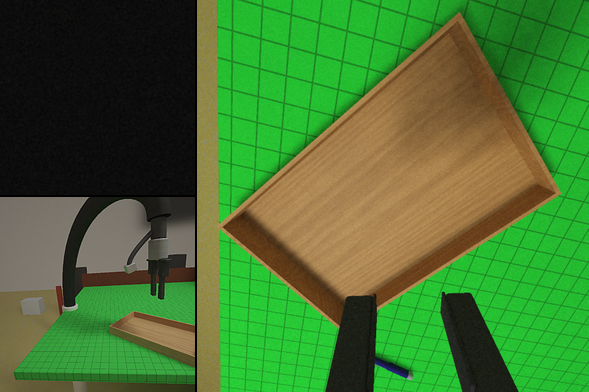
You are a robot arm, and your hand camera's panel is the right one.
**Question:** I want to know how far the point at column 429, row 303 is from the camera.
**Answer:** 29.1 cm

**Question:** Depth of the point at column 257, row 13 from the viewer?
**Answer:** 18.6 cm

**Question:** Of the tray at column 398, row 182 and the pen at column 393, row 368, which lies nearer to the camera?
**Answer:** the tray

